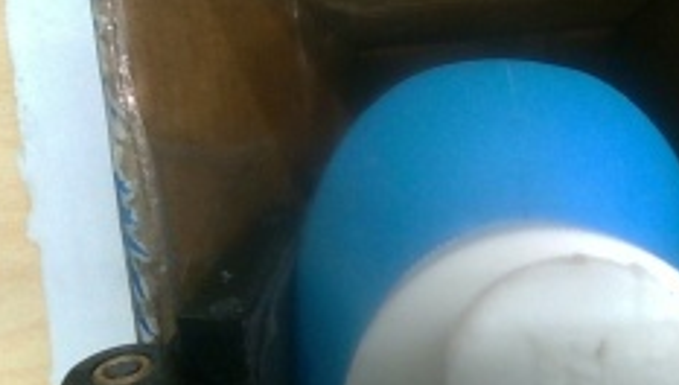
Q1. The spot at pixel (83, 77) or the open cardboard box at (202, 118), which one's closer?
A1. The open cardboard box at (202, 118)

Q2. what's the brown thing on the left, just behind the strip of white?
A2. looks like a cardboard box

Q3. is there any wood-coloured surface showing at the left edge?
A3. yes, a strip of light wood-coloured surface shows along the left edge.

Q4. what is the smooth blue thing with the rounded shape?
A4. it looks like a plastic bottle or container with a white end.

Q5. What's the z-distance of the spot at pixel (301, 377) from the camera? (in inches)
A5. 3.3 inches

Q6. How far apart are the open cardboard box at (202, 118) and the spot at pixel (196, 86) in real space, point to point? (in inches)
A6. 0.2 inches

